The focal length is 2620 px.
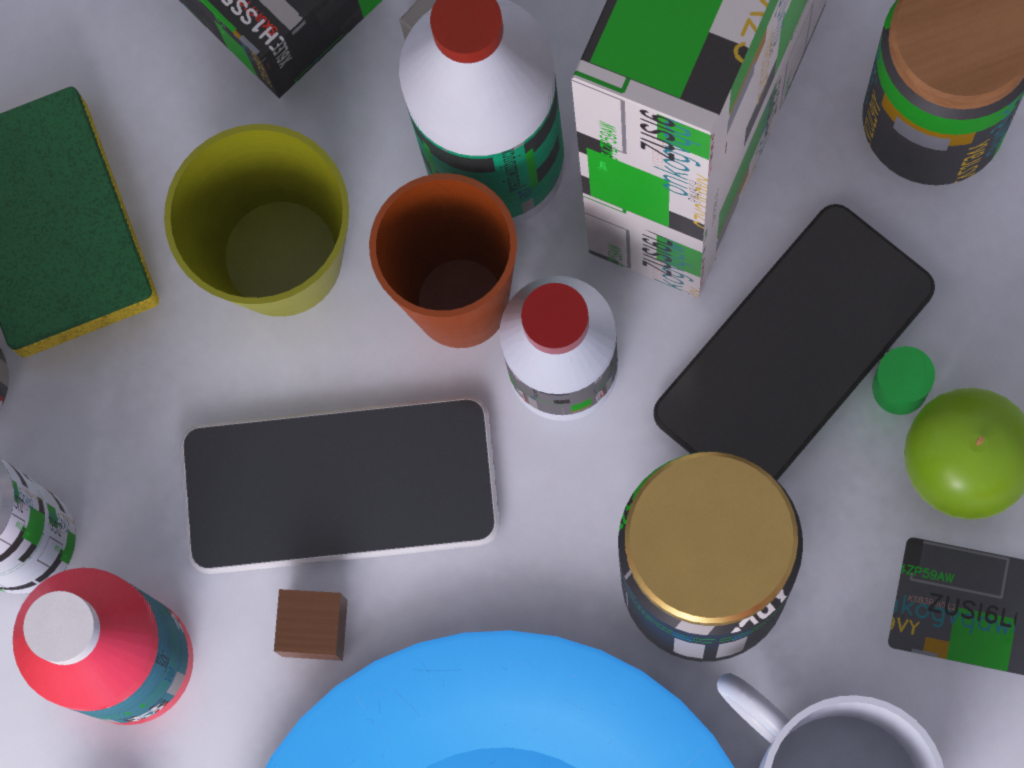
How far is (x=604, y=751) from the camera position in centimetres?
122.8

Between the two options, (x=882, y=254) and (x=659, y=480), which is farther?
(x=882, y=254)

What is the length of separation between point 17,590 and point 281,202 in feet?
0.750

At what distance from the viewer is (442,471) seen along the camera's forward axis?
1258 mm

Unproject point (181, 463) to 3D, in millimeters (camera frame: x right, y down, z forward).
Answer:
(-160, 38, 1267)

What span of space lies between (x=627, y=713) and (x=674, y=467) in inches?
6.45

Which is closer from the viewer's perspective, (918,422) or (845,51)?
(918,422)

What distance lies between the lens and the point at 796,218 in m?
1.282

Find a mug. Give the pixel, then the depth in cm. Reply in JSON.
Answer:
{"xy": [833, 731], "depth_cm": 122.8}

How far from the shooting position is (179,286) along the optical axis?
1.292m

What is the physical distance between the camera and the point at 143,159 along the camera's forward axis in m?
1.306

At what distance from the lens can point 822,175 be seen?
128.5 cm

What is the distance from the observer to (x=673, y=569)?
1102mm

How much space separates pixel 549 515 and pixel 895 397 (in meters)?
0.174

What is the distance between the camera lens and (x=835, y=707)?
3.844ft

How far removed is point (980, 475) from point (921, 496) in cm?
3.7

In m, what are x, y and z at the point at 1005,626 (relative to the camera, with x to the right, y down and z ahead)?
(0.233, 0.115, 1.237)

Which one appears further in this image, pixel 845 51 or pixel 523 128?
pixel 845 51
